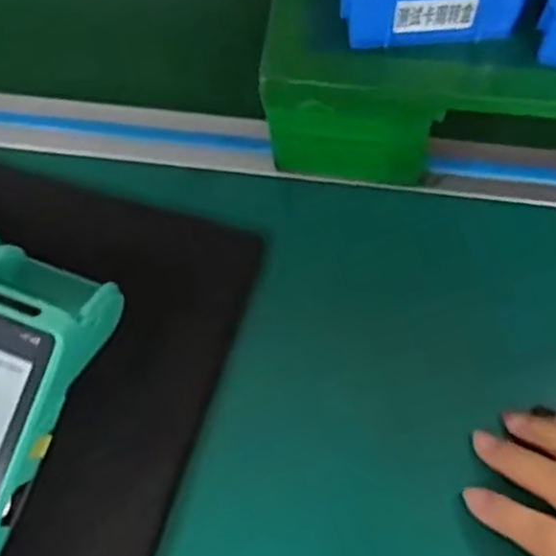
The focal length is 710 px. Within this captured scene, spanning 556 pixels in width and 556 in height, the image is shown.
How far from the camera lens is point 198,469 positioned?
1.345 feet

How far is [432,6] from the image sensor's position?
1.071 ft

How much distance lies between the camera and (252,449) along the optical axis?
415 millimetres

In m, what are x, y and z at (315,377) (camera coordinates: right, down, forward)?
(0.022, 0.054, 0.422)

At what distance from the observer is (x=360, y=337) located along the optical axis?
0.422 metres

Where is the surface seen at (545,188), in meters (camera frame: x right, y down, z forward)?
(0.167, -0.057, 0.437)

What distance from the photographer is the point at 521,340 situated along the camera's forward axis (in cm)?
44.0

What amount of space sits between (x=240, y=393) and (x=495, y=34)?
241 mm

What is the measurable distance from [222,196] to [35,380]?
0.166 metres

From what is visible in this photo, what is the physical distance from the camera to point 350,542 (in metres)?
0.399

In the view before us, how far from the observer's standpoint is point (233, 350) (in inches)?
16.84

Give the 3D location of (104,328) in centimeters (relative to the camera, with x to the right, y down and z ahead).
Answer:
(-9.2, 2.4, 38.9)

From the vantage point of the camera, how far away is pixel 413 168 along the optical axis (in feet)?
1.397

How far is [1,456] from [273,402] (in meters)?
0.145

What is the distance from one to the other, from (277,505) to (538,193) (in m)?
0.240

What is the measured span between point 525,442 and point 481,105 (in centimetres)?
17.4

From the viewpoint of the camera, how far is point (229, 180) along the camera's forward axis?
463 mm
